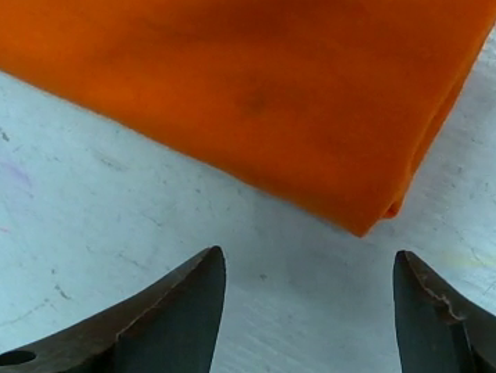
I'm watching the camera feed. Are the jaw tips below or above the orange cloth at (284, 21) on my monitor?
below
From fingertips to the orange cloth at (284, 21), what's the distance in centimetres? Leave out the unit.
6.6
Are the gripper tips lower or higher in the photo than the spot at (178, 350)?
higher
